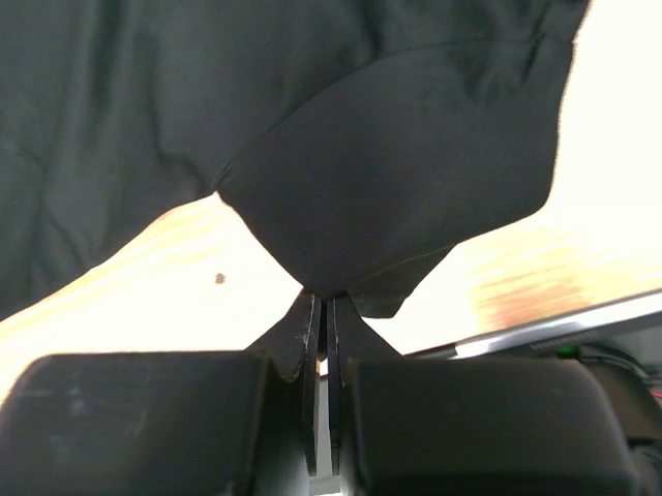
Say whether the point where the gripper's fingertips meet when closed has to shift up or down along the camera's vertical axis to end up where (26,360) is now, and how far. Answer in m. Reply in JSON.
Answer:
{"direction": "down", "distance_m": 0.076}

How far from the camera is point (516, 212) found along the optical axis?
20.2 centimetres

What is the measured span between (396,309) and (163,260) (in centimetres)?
15.3

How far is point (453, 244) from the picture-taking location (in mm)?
213

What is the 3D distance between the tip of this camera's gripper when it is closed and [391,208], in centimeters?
7.6

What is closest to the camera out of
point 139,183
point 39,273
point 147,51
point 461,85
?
point 461,85

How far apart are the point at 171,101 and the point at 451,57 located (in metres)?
0.143

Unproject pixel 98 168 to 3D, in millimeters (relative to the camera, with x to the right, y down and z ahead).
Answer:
(-138, -47, 238)

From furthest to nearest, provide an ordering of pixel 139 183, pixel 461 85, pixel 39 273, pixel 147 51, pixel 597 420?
pixel 39 273 > pixel 139 183 > pixel 147 51 > pixel 461 85 > pixel 597 420

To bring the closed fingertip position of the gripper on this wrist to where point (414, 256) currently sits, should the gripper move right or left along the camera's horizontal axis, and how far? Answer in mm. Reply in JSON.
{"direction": "right", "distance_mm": 46}

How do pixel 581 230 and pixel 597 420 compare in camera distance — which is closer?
pixel 597 420

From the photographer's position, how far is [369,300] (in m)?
0.234

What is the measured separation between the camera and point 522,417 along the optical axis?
32 mm

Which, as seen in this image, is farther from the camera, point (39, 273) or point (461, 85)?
point (39, 273)

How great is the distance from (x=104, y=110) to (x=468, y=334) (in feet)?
0.805

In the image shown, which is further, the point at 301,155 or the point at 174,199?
the point at 174,199

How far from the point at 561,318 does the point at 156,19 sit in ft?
0.871

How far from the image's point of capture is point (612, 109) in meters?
0.179

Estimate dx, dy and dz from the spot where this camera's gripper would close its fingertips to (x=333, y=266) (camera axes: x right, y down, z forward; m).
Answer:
(0.003, -0.008, 0.063)

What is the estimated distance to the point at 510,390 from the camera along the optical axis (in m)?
0.033

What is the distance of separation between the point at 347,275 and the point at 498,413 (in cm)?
17.9

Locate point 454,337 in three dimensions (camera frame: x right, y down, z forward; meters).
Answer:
(0.074, 0.054, 0.244)

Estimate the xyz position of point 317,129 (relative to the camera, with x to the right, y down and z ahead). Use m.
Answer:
(-0.008, -0.060, 0.205)

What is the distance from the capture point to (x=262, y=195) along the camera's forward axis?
0.222 m

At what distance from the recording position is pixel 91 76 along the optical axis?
0.217 meters

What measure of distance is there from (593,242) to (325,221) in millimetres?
137

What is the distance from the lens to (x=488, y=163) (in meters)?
0.194
